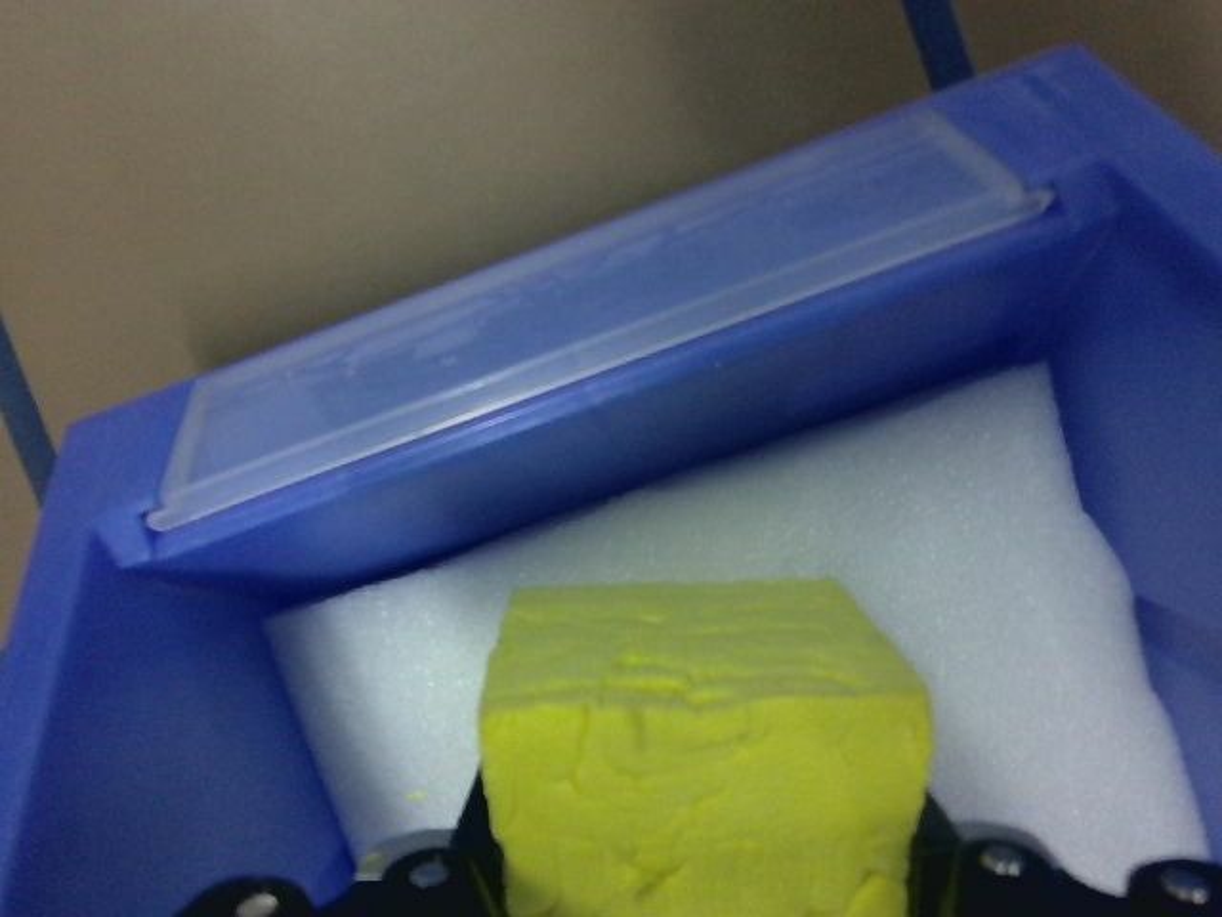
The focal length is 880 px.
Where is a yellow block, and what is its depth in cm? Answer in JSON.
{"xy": [705, 747], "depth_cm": 13.4}
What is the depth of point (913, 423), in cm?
19.0
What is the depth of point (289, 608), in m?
0.201
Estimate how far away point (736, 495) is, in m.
0.194
